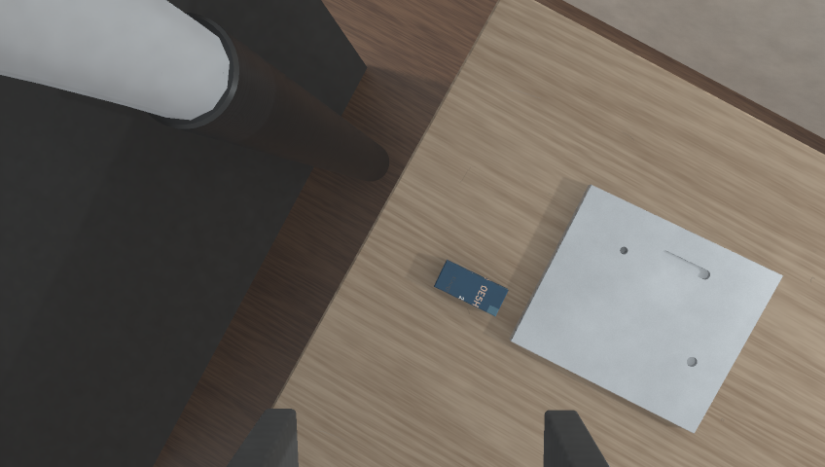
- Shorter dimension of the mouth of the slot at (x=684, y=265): 0.7cm
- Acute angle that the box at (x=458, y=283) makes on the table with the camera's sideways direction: 25°
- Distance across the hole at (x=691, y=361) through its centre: 0.7cm
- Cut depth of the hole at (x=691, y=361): 0.3cm
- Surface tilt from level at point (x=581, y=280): 0°
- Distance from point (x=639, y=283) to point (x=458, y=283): 13.4cm
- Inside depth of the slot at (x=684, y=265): 0.3cm
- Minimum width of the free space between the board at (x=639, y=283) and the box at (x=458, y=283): 1.8cm
